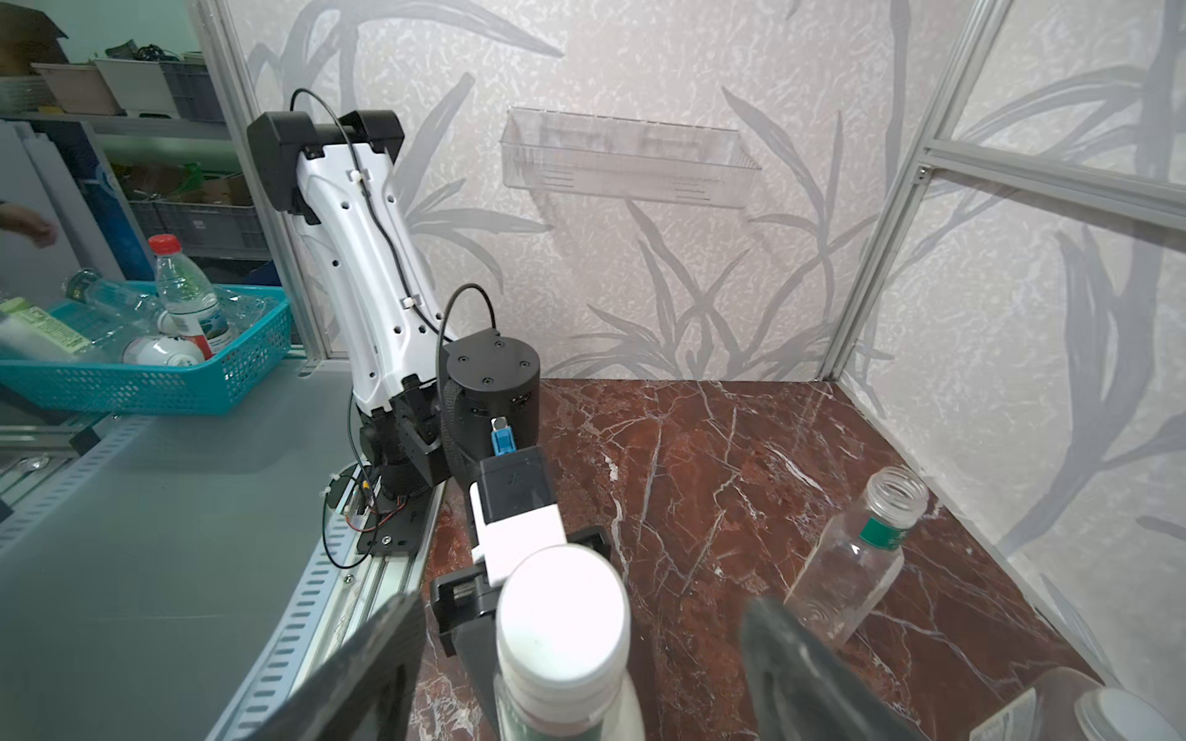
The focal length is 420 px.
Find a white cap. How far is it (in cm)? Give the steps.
Location: (562, 600)
Edge pixels: (496, 631), (628, 637)
Span in pixels = √((628 − 496)² + (637 − 631)²) = 132 px
Real span ≈ 3.7 cm
Distance from the camera = focal length × real span / span in pixels = 420 × 3.7 / 132 = 11.8 cm
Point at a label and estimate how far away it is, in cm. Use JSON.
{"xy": [883, 536], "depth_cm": 35.0}
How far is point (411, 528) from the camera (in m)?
0.512
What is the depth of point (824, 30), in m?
0.581
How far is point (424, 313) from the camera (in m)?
0.343
